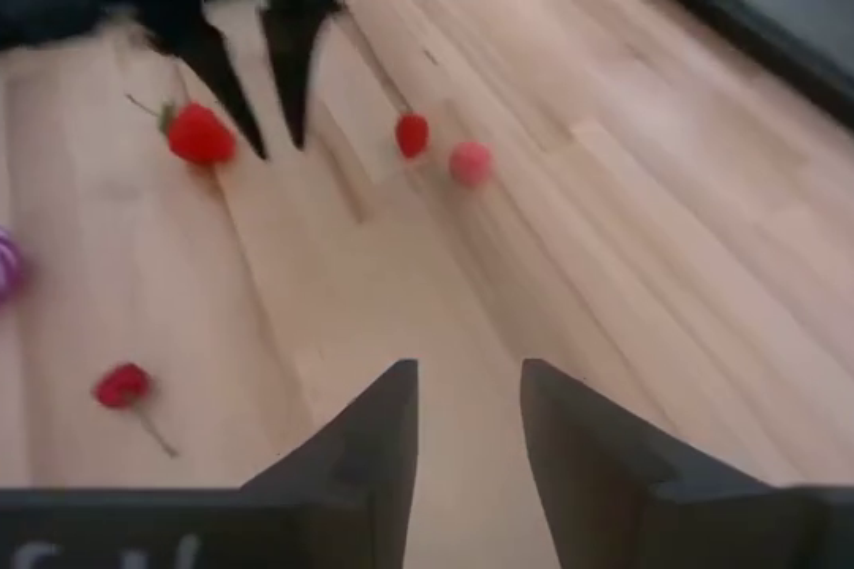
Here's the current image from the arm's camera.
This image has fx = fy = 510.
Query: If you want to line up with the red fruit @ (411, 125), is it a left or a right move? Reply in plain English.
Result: Left for the red fruit @ (411, 125).
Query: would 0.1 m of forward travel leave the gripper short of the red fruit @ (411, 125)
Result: Yes
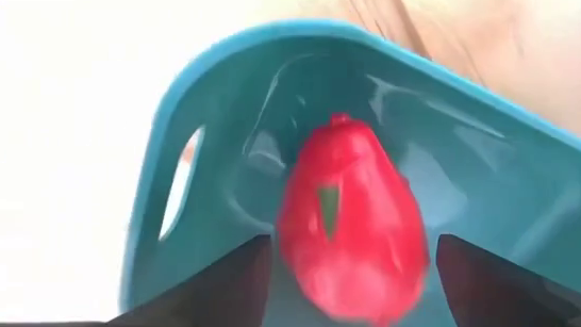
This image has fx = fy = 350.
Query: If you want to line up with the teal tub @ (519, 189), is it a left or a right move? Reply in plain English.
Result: Right for the teal tub.
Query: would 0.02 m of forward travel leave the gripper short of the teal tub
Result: Yes
